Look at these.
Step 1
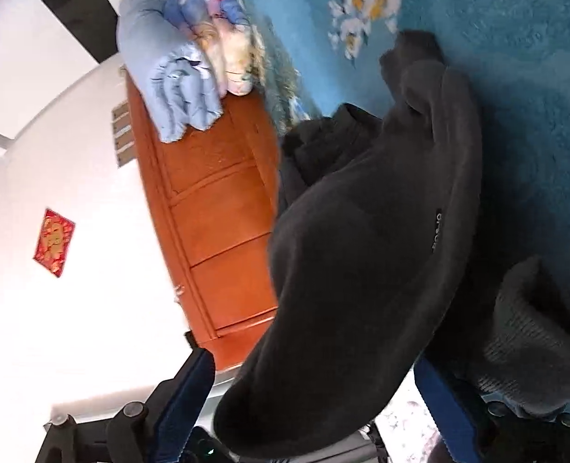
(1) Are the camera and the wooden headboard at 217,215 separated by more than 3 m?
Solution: No
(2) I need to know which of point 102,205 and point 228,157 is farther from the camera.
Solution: I'd go with point 102,205.
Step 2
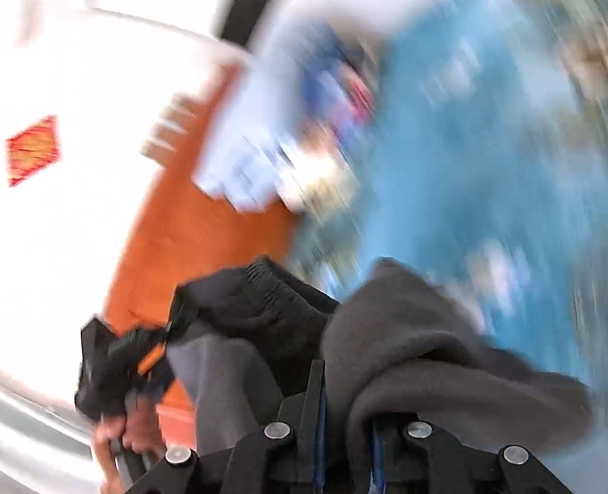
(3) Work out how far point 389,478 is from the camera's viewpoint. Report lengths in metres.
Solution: Roughly 0.059 m.
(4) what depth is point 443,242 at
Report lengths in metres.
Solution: Approximately 0.467 m.
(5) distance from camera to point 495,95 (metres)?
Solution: It's roughly 0.457 m from the lens.
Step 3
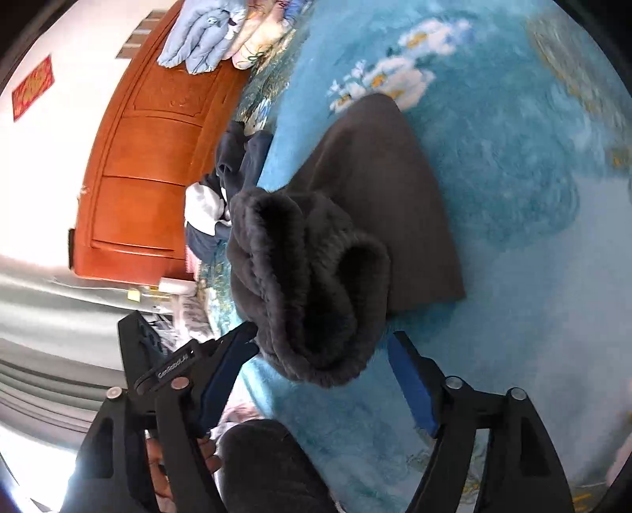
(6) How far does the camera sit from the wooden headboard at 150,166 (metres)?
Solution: It's about 0.735 m away.
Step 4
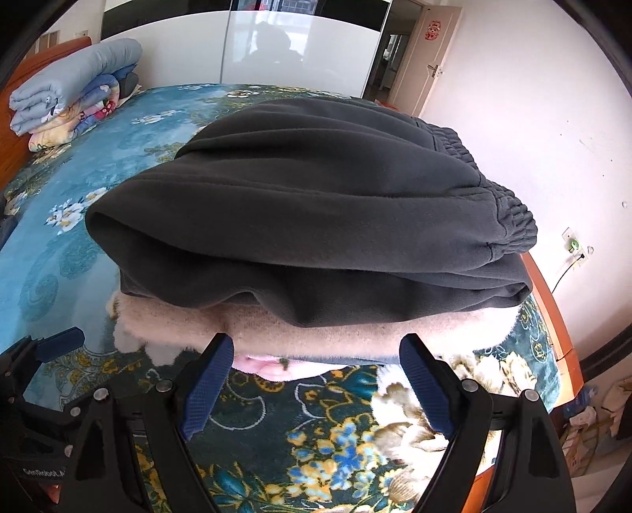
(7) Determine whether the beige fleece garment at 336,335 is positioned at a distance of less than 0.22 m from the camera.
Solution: Yes
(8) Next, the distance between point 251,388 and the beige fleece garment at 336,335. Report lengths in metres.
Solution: Straight line: 0.163 m.
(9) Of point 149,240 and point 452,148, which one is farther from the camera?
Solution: My answer is point 452,148.
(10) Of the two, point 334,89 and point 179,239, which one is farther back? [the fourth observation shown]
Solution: Point 334,89 is deeper.
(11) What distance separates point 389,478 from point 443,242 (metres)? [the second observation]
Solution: I get 0.459 m.
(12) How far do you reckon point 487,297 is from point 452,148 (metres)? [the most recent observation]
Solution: Roughly 0.113 m.
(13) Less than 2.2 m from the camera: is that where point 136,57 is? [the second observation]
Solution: Yes
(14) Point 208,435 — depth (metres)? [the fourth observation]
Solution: Somewhere near 0.192 m.
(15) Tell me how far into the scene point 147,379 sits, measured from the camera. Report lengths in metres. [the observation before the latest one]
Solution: Point 147,379 sits about 0.138 m away.
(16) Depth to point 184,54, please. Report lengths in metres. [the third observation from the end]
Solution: 1.581 m.
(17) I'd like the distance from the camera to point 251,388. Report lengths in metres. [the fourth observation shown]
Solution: About 0.236 m from the camera.
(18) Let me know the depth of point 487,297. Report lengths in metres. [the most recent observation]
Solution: 0.128 m from the camera.
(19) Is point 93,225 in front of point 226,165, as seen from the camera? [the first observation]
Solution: No
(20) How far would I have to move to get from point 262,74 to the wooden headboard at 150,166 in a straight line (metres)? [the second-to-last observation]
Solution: Roughly 0.552 m.
